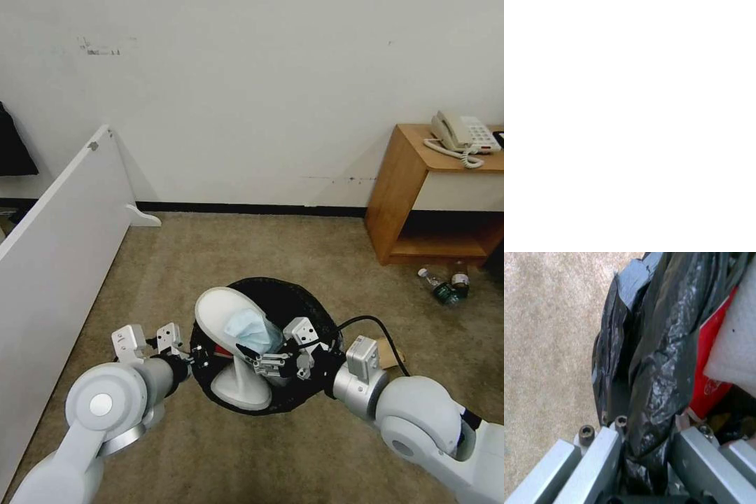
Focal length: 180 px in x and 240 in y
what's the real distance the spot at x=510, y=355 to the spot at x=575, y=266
Close to 21.7 centimetres.

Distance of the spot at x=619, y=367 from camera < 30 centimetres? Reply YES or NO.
YES

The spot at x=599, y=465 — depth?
The depth is 7.1 centimetres.

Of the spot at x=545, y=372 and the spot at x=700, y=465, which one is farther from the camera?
The spot at x=545, y=372 is further away.

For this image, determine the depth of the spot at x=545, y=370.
The camera is 36.4 centimetres from the spot at x=545, y=370.

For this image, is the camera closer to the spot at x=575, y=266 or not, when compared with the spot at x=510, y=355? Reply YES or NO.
NO

